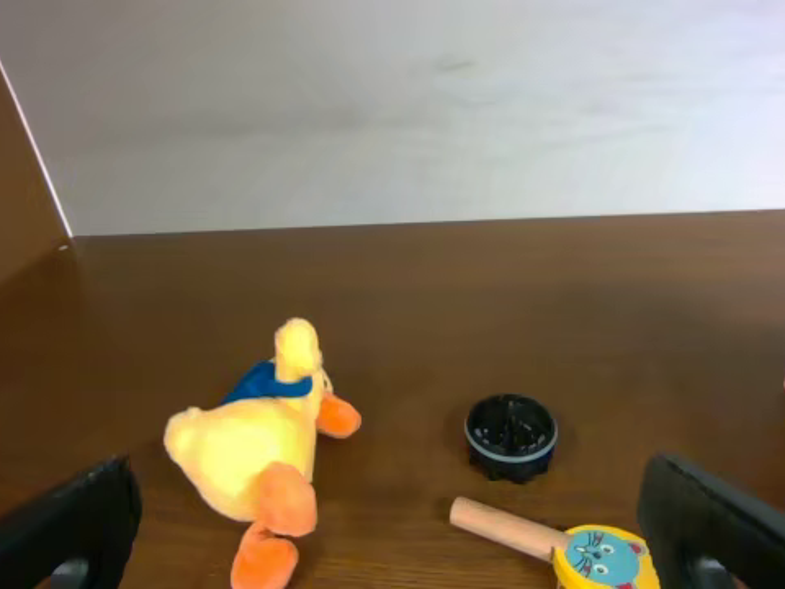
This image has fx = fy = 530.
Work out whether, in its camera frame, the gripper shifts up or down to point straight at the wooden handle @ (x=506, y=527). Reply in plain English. Down.
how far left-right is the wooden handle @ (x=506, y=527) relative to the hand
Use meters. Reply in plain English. My estimate is 0.056 meters to the right.
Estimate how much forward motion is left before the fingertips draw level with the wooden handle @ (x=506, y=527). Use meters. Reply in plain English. Something like 0.114 meters.
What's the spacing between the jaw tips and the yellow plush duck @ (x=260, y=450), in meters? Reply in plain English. Something like 0.190 meters.
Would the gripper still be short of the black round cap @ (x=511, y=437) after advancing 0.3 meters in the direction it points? nope
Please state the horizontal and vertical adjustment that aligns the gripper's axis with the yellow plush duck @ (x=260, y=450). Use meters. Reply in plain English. The gripper should go 0.067 meters to the left and 0.116 meters down.
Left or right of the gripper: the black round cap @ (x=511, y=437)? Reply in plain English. The black round cap @ (x=511, y=437)? right.
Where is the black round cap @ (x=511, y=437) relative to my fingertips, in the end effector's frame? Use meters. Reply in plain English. Using the gripper's own axes, the move from the fingertips to the black round cap @ (x=511, y=437) is 0.067 meters to the right, 0.133 meters down and 0.165 meters forward.
